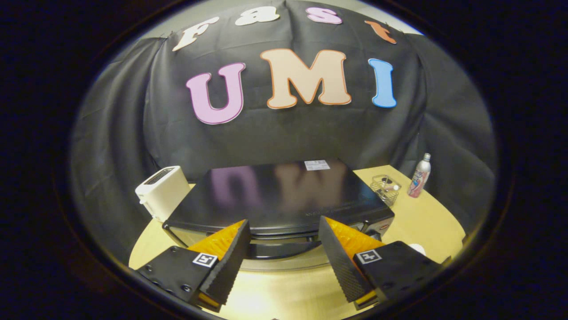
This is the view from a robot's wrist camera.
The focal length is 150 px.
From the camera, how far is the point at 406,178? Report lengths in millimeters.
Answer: 536 mm
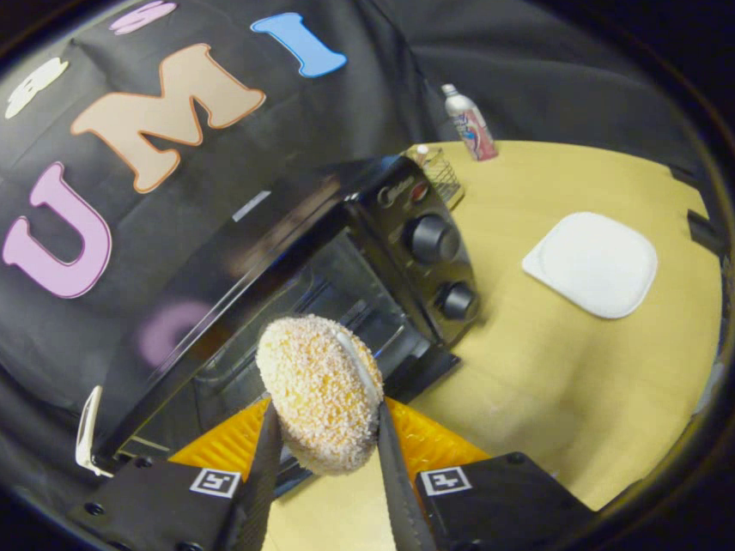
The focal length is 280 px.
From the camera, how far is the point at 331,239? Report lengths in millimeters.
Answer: 147 mm
